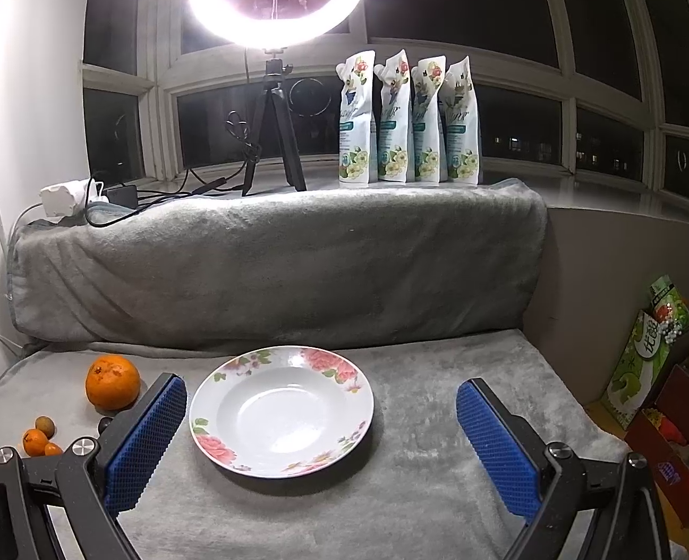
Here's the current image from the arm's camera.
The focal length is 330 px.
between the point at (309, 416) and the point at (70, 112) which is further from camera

the point at (70, 112)

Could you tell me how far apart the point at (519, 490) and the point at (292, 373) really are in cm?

31.3 centimetres

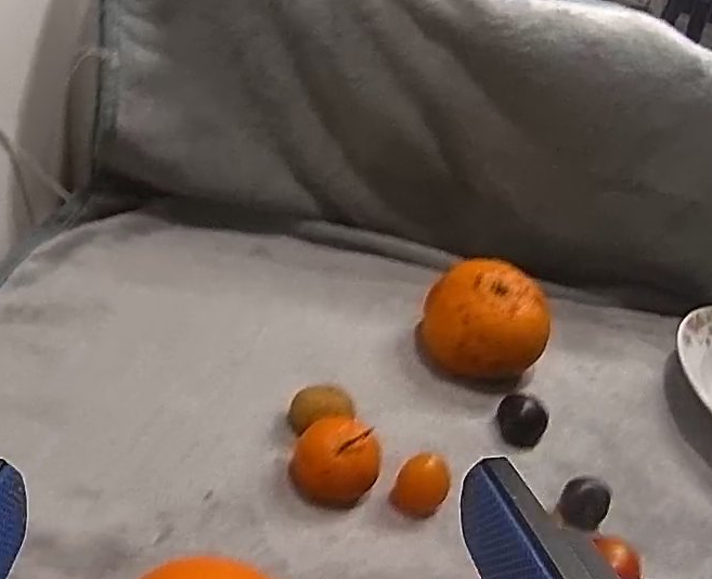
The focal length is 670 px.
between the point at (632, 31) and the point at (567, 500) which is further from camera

the point at (632, 31)

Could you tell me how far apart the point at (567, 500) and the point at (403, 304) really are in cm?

17.1 centimetres

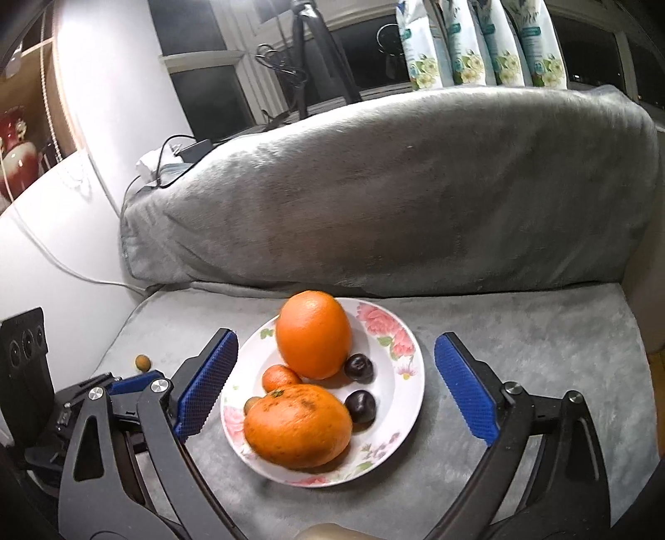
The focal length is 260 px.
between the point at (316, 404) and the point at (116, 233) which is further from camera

the point at (116, 233)

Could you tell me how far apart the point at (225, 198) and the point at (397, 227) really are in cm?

17.9 centimetres

